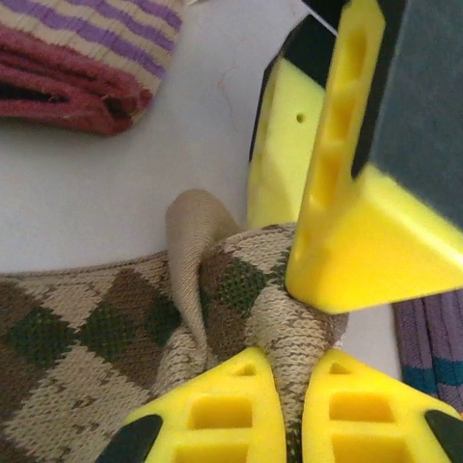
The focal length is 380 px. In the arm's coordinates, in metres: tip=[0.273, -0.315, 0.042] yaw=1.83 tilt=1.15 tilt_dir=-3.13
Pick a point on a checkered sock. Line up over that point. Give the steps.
Checkered sock: at (75, 338)
Going straight down, the gripper lands at: (293, 372)
Error right in the picture ≈ -0.050 m
Error up in the picture ≈ 0.006 m
Picture right, in the arm's axes = (cos(yaw), sin(yaw)) = (cos(1.83), sin(1.83)) = (-0.256, 0.967)
Picture up, in the arm's axes = (-sin(yaw), cos(yaw)) = (-0.967, -0.256)
Move = error right · picture right + error up · picture up = -0.050 · (-0.256, 0.967) + 0.006 · (-0.967, -0.256) = (0.007, -0.050) m
New position = tip + move = (0.273, -0.315) + (0.007, -0.050) = (0.280, -0.365) m
Length of the move = √(0.007² + (-0.050)²) = 0.050 m
Lined up before moving (within 0.02 m)? 0.050 ≥ 0.02, so no
